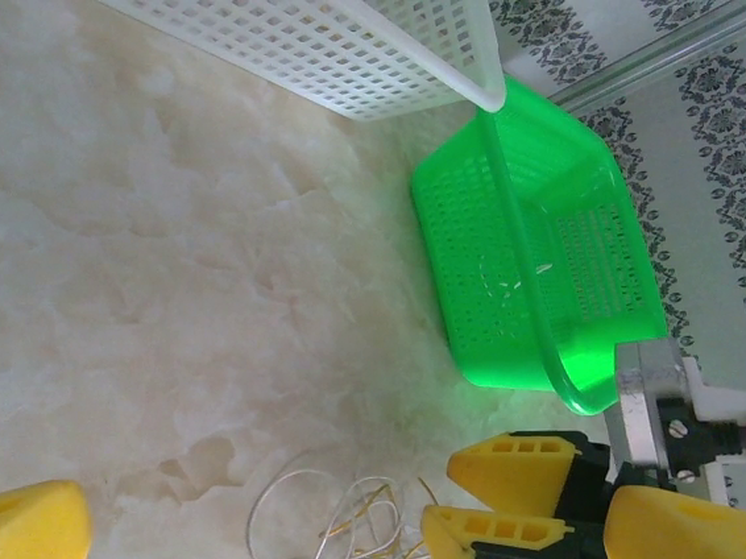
Someone facing the camera is told to glance toward the green basket @ [508, 256]. With 12 o'clock straight ahead, should they glance nearer 9 o'clock or 3 o'clock?
9 o'clock

Because of the green basket @ [508, 256], which side of the frame is the safe lane, left or right?
left

